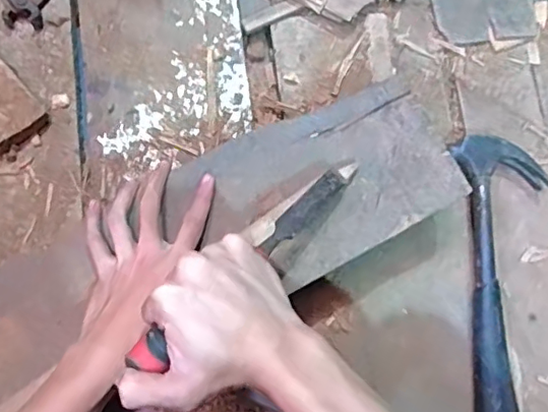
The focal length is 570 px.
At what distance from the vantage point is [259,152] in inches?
20.03

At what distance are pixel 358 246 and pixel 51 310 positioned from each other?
268 millimetres

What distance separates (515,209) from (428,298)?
13.4cm

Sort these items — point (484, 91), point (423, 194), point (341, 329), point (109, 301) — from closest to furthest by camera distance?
point (109, 301)
point (423, 194)
point (341, 329)
point (484, 91)

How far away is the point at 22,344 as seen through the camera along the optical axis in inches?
17.84

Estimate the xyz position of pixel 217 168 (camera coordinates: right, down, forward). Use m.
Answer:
(-0.052, -0.033, 0.500)

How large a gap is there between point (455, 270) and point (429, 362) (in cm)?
9.9

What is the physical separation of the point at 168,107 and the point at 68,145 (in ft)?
0.369

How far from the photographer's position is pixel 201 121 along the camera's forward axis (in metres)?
0.600

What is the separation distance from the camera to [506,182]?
620 millimetres

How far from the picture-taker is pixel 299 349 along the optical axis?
0.346 meters

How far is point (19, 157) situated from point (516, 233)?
0.521 meters

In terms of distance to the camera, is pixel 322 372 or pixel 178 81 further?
pixel 178 81

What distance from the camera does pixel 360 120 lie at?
520 mm

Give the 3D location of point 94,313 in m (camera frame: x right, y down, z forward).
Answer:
(-0.141, 0.084, 0.428)

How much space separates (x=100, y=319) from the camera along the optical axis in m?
0.414

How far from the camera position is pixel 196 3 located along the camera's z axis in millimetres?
632

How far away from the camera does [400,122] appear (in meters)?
0.526

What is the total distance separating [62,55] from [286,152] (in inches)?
11.19

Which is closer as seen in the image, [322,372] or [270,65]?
[322,372]

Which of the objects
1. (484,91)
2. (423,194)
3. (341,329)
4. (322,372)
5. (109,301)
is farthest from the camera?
(484,91)

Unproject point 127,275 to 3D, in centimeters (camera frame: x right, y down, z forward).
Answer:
(-11.7, 5.5, 43.7)
